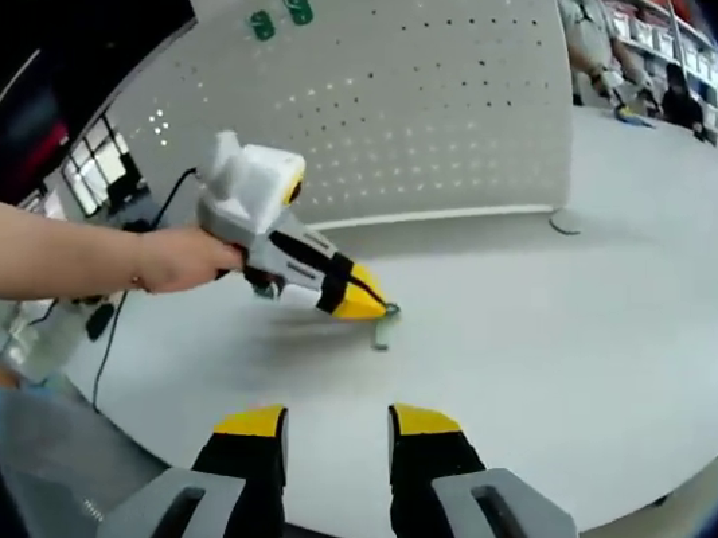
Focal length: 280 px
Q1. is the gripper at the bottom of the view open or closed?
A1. open

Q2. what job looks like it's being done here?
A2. handling a small greenish hook-like piece

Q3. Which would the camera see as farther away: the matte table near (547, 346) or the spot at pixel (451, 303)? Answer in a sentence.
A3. The more distant is the spot at pixel (451, 303).

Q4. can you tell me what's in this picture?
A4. a hand holds a grey, white and yellow gripper tool over a white table in front of a light pegboard, with another gripper's yellow-tipped jaws in the foreground.

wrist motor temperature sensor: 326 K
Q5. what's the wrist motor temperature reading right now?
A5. the wrist motor is reading 326 K.

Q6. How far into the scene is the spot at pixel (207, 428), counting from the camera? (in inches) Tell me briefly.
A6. About 8.7 in from the camera.

